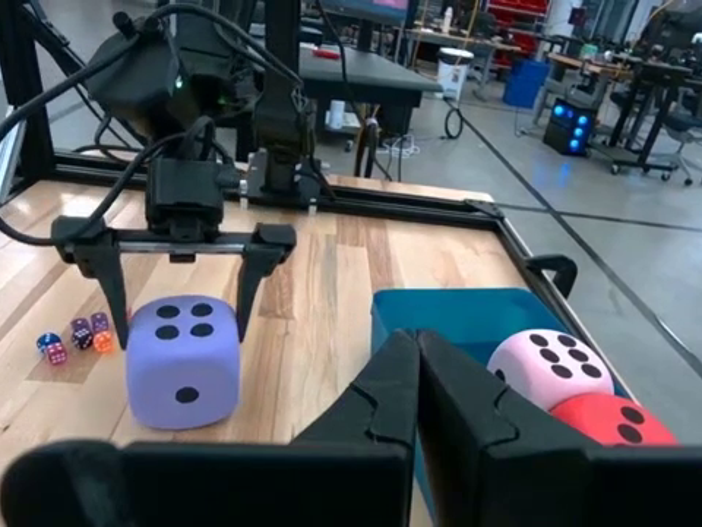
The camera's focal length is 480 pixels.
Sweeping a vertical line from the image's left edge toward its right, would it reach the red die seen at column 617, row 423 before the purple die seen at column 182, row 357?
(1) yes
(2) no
2
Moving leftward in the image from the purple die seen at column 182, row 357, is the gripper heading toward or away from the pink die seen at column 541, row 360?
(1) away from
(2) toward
1
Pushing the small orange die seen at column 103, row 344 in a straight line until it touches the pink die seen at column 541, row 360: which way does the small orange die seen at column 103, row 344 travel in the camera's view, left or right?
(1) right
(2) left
1
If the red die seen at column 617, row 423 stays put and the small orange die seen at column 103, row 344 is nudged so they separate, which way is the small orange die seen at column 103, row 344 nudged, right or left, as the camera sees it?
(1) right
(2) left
2
